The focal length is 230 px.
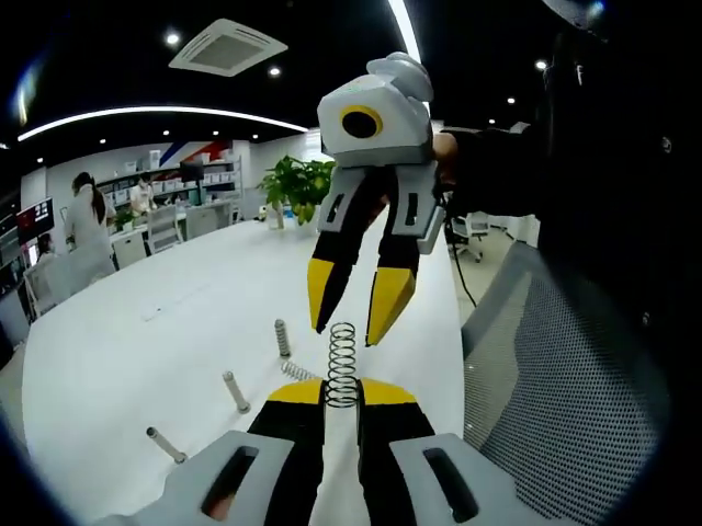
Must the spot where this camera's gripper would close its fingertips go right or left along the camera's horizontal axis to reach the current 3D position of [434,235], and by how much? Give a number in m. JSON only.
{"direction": "right", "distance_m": 0.054}

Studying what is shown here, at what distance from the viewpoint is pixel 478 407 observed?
203mm

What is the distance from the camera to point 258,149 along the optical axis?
6.024 meters

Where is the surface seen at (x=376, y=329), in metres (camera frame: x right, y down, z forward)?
(0.018, 0.033, 0.132)

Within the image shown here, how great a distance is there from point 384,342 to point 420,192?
24.1 centimetres

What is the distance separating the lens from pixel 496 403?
186 millimetres

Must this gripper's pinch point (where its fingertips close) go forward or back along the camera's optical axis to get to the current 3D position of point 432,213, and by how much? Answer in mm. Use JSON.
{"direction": "forward", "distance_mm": 24}

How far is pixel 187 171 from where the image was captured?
3.048 m

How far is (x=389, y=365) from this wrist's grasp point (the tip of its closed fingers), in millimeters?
188

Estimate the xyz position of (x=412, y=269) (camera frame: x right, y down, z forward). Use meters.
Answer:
(0.041, -0.002, 0.136)

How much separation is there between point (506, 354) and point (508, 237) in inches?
214.22

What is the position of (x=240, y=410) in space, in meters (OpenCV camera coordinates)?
(-0.118, 0.155, 0.209)

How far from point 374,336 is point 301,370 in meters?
0.182

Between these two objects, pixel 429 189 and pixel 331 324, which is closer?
pixel 429 189

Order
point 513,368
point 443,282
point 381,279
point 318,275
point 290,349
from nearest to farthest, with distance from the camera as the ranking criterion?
point 381,279 < point 318,275 < point 513,368 < point 290,349 < point 443,282

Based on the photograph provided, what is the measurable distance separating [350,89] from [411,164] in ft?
0.235

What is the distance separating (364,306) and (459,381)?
0.734ft

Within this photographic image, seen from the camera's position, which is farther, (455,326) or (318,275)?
(455,326)

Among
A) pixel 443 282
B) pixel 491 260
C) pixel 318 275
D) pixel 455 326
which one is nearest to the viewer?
pixel 318 275

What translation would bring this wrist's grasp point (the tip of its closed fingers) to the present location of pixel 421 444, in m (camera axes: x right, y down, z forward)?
(0.018, -0.009, -0.065)

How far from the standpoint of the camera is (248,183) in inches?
241.81

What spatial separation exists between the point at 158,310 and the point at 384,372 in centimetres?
48.6

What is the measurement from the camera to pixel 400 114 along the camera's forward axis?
0.115 m

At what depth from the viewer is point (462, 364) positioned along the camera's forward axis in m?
0.270

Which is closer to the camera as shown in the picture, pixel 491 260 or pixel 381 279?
pixel 381 279

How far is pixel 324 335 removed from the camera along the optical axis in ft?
1.138

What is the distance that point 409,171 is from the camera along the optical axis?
0.154 m
